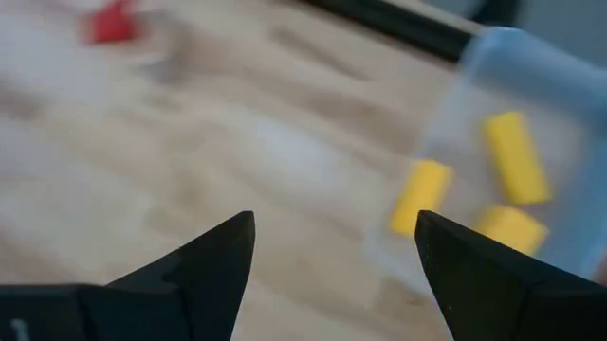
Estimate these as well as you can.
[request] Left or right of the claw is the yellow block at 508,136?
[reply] Going by the photo, right.
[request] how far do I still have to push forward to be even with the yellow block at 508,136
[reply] 14.9 cm or so.
